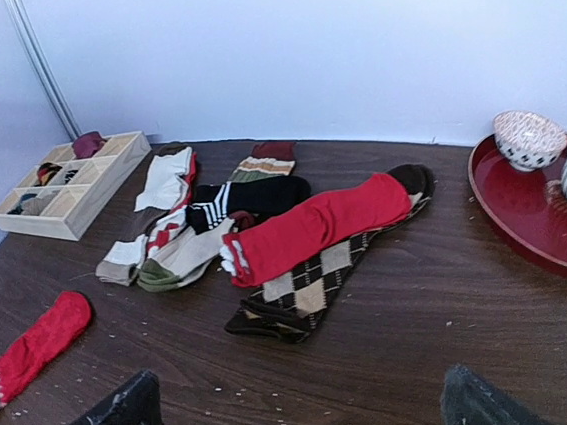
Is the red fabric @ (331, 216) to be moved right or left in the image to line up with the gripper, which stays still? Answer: Left
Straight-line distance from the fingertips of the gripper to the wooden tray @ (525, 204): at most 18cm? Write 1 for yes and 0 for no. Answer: 0
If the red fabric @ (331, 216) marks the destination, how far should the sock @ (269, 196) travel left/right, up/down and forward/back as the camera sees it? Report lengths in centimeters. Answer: 7.7cm right, 2.6cm down, 6.9cm back
